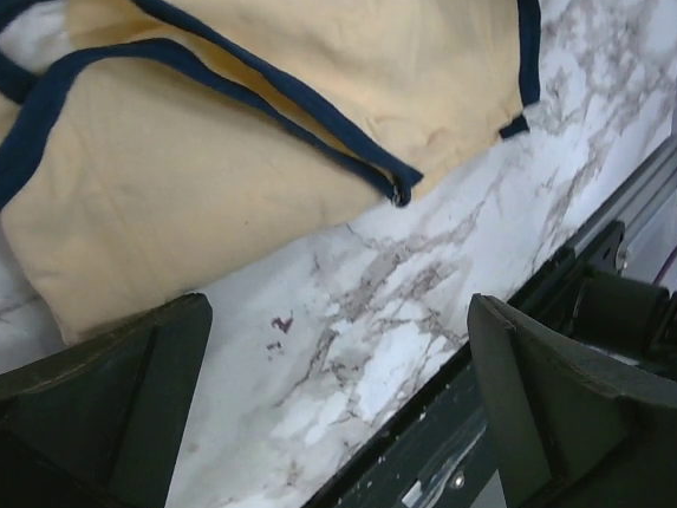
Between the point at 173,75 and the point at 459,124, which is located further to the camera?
the point at 459,124

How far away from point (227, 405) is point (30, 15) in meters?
0.133

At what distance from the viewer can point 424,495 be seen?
29.2cm

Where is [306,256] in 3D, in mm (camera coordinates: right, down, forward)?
(-12, 1, 184)

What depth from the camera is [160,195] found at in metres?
0.130

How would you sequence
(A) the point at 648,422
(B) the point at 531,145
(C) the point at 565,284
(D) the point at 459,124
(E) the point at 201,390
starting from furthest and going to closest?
1. (C) the point at 565,284
2. (B) the point at 531,145
3. (D) the point at 459,124
4. (E) the point at 201,390
5. (A) the point at 648,422

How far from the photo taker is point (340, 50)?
0.517ft

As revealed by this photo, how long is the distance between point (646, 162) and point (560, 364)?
48.5cm

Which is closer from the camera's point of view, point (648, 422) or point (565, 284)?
point (648, 422)

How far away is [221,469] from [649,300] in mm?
319

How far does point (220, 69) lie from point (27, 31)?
45 mm

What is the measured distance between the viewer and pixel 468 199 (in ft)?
0.825

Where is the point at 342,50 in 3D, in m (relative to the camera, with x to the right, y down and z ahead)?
(0.001, -0.070, 0.158)

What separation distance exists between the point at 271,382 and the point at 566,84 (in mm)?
269

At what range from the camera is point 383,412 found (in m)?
0.243

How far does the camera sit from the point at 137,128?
0.124 metres

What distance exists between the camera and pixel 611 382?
0.075m

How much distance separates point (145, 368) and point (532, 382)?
3.32 inches

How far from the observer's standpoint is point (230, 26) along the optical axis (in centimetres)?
13.1

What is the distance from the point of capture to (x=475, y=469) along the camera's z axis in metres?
0.329

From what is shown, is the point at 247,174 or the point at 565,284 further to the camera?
the point at 565,284

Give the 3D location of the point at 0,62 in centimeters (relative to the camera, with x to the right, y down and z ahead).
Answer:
(-7.7, -4.4, 10.8)

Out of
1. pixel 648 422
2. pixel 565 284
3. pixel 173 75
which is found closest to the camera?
pixel 648 422
